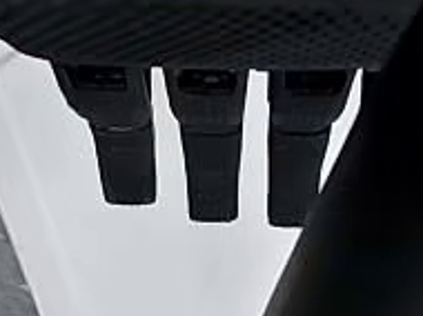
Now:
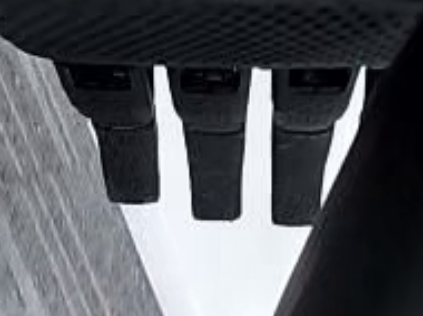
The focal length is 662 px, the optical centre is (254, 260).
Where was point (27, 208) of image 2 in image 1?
out of view
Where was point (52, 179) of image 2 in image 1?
out of view
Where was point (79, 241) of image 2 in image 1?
out of view
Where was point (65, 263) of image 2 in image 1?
out of view
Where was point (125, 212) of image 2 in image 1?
out of view
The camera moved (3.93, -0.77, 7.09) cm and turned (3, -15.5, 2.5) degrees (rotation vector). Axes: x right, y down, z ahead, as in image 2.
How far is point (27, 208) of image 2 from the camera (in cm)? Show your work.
Match in image 1: out of view, so can't triangulate
Depth ≈ 58.5 cm
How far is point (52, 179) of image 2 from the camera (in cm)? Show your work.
Match in image 1: out of view, so can't triangulate
Depth ≈ 59.6 cm
